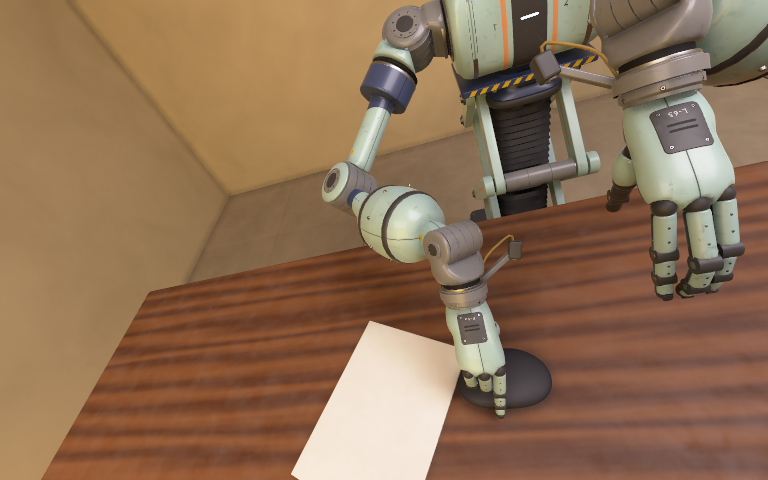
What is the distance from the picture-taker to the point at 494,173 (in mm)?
833

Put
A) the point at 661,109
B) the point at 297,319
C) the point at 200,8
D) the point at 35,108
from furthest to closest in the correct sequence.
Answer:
the point at 200,8 → the point at 35,108 → the point at 297,319 → the point at 661,109

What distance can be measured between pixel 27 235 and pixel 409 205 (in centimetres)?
180.4

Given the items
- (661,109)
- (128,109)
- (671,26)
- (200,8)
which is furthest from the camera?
(128,109)

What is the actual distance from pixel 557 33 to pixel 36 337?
206.5 centimetres

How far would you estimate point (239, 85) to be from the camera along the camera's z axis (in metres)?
2.147

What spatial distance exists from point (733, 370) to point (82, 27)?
286.7 centimetres

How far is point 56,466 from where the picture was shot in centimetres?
68.5

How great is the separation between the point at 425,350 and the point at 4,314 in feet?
5.567

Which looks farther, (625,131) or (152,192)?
(152,192)

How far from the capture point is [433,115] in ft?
7.485

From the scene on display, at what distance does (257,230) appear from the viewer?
7.687ft

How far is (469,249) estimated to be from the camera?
18.08 inches

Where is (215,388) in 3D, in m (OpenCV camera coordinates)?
(-0.340, 0.300, 0.694)

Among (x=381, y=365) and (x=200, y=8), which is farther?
(x=200, y=8)

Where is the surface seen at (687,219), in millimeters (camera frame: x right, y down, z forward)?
(243, -16, 275)

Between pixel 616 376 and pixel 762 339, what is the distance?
0.196 m

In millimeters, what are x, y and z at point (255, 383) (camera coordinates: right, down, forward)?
(-252, 281, 673)

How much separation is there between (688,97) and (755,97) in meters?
2.316

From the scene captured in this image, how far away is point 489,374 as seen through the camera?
1.485 ft

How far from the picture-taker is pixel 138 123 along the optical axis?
82.40 inches

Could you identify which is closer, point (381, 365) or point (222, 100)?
point (381, 365)

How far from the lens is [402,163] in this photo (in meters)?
2.348
